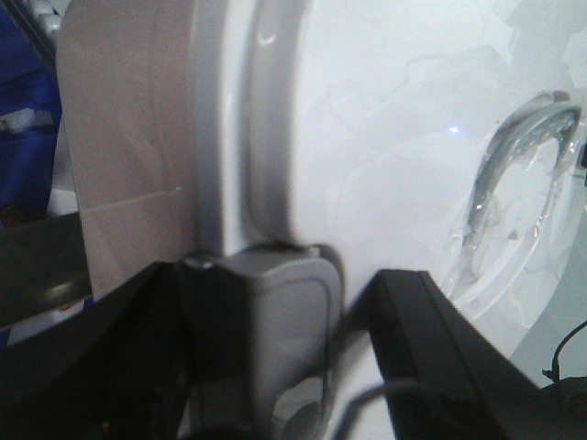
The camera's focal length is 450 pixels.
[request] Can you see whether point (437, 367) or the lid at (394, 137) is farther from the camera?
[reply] the lid at (394, 137)
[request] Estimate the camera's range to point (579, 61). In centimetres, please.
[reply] 17.4 cm
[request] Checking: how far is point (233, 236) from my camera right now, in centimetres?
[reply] 9.1 cm
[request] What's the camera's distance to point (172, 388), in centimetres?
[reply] 8.4 cm
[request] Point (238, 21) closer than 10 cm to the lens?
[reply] yes
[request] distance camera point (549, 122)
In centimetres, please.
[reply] 16.9 cm
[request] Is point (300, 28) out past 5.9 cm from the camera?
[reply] yes
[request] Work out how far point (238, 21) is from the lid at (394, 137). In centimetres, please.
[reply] 4.9 cm
